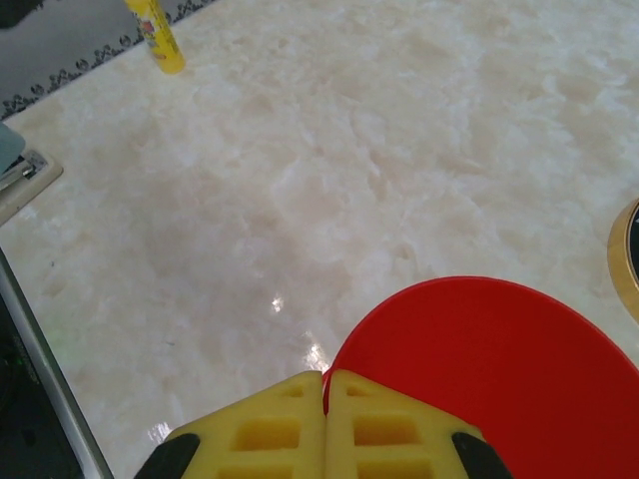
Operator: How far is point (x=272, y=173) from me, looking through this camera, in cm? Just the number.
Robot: 35.3
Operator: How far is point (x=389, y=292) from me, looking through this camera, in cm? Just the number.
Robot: 30.3
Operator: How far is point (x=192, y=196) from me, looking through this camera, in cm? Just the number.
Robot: 34.8
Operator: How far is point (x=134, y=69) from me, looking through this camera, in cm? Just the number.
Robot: 41.6
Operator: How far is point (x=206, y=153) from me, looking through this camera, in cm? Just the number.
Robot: 36.6
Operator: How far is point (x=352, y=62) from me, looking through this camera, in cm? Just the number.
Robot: 40.0
